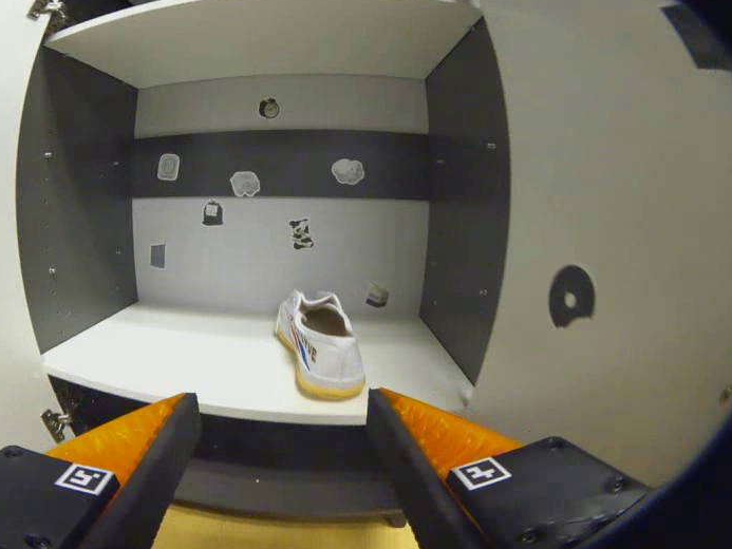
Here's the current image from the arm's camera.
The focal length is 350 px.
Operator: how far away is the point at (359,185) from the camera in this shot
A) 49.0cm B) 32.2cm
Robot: A) 49.0cm
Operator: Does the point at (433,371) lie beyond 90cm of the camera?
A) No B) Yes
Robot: A) No
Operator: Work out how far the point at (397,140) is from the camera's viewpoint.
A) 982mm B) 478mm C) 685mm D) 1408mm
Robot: B) 478mm
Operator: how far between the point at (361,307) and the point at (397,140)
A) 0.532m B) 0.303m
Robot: B) 0.303m
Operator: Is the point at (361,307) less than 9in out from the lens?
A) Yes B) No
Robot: B) No
